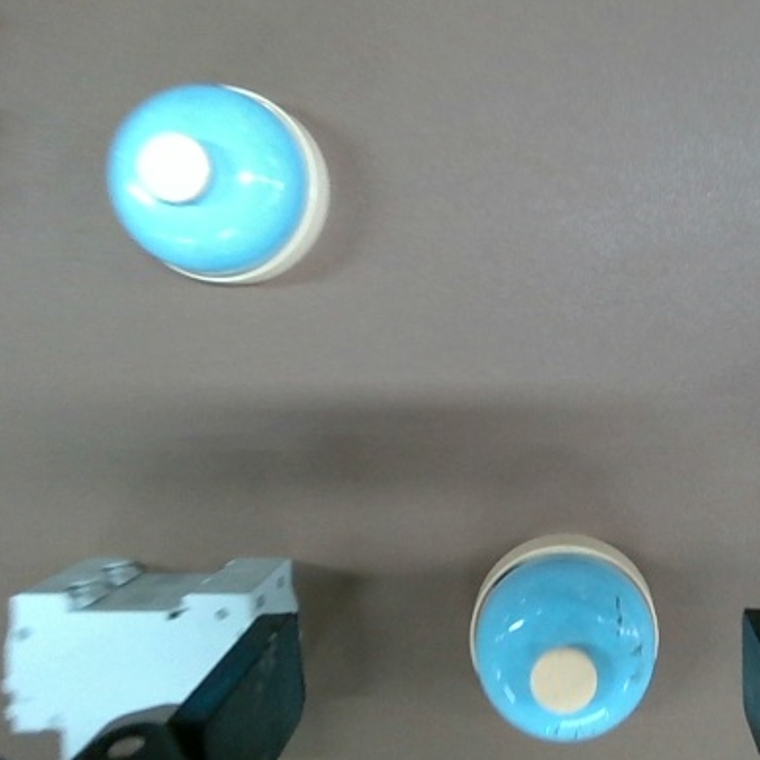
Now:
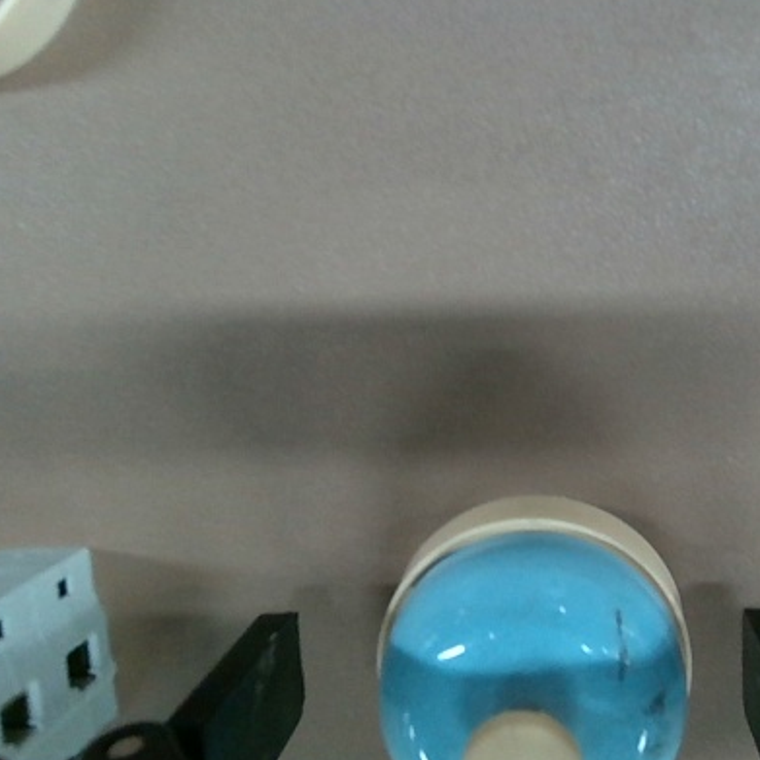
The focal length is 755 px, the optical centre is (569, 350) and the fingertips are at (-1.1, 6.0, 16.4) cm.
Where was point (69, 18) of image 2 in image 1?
[312, 247]
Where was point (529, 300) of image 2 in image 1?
[568, 416]
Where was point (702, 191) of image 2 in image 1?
[670, 356]
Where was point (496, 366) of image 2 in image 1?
[548, 455]
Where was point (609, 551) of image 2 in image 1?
[612, 566]
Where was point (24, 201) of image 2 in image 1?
[280, 348]
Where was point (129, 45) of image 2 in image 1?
[344, 264]
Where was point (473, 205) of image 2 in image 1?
[536, 360]
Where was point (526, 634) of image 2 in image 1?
[566, 608]
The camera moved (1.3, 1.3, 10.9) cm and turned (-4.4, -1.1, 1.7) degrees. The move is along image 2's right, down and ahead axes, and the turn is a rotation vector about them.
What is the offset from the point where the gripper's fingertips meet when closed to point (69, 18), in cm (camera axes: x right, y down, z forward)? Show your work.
In image 1: (312, 247)
Lens distortion: small
Corrected for the turn = (312, 247) rotated by (4.4, 1.1, -1.7) degrees = (321, 196)
Disparity in x = 321 - 69 = 252 px
Pixels from centre = 321 - 569 = -248 px
Depth = (focal length * move right - pixels from centre * move ahead) / disparity = (755 * 1.3 - (-248) * 10.9) / 252 = (981.5 - (-2703.2)) / 252 = 3684.7 / 252 = 14.6 cm
Right of the camera: about -9.8 cm
Down from the camera: about -6.5 cm
Offset = (right, down, depth) - fingertips = (-9.8, -6.5, 14.6) - (-1.1, 6.0, 16.4) = (-8.7, -12.5, -1.8) cm
Is that point where the fingertips would close? no
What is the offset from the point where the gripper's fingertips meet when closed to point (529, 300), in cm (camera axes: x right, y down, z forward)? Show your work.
In image 1: (568, 416)
Lens distortion: small
Corrected for the turn = (568, 416) rotated by (4.4, 1.1, -1.7) degrees = (584, 358)
Disparity in y = 358 - 300 = 58 px
Pixels from centre = 358 - 350 = 8 px
Depth = (focal length * move down - pixels from centre * move ahead) / disparity = (755 * 1.3 - 8 * 10.9) / 58 = (981.5 - 87.2) / 58 = 894.3 / 58 = 15.4 cm
Right of the camera = (x - centre x) * depth / focal length = (529 - 569) * 15.4 / 755 = -0.8 cm
Down from the camera = (y - centre y) * depth / focal length = (300 - 350) * 15.4 / 755 = -1.0 cm
Offset = (right, down, depth) - fingertips = (-0.8, -1.0, 15.4) - (-1.1, 6.0, 16.4) = (0.3, -7.0, -1.0) cm
Is that point where the fingertips would close? no
